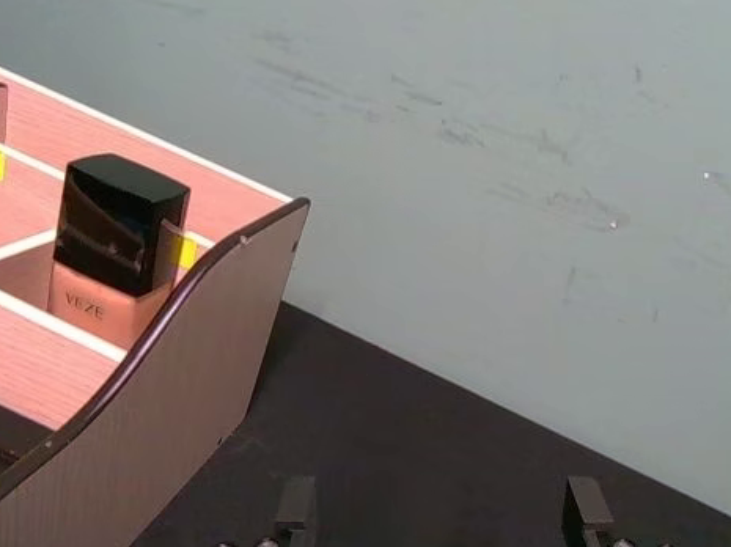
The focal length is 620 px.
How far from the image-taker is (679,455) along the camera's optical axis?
43.8 centimetres

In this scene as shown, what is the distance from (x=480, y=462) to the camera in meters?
0.383

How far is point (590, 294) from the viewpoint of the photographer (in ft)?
1.385

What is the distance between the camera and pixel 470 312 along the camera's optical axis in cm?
45.7

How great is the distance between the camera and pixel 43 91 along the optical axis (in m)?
0.320

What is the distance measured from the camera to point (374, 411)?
0.398 metres

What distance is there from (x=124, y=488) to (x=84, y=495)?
0.102ft

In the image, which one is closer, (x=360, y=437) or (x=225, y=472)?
(x=225, y=472)

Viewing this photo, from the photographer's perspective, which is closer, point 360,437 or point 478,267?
point 360,437

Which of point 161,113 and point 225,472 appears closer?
point 225,472

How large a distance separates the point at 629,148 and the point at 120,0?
37.6 cm

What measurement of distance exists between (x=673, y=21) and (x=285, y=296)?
1.093 ft

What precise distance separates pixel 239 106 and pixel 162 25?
7.9 centimetres

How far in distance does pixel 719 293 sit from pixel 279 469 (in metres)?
0.302

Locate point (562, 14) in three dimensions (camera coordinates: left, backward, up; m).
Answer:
(-0.120, -0.374, 0.158)

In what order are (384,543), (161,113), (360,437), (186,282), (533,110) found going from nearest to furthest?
(186,282) → (384,543) → (360,437) → (533,110) → (161,113)

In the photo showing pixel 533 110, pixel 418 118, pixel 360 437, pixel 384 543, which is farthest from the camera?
pixel 418 118

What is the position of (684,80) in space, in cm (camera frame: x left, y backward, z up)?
(-19.2, -36.2, 11.6)

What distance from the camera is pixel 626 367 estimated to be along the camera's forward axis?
430mm

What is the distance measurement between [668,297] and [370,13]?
0.276 m

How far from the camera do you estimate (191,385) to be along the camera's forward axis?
254 millimetres

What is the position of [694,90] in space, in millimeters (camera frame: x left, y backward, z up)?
(-198, -362, 111)

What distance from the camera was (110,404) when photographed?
0.637 ft
